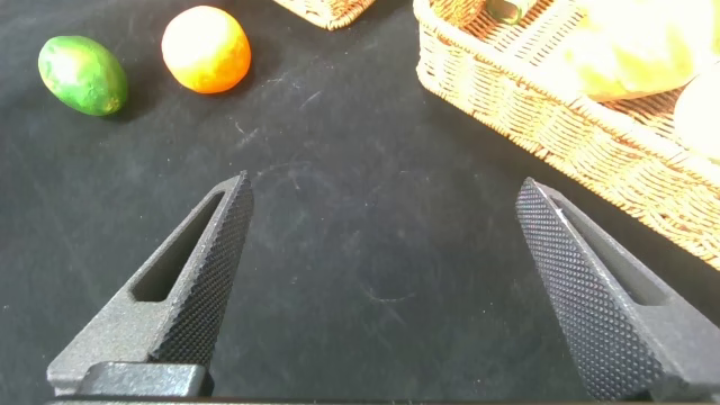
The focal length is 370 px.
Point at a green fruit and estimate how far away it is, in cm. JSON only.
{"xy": [83, 74], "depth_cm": 31.7}
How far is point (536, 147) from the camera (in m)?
0.259
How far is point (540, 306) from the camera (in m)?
0.228
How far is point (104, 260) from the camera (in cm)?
29.9
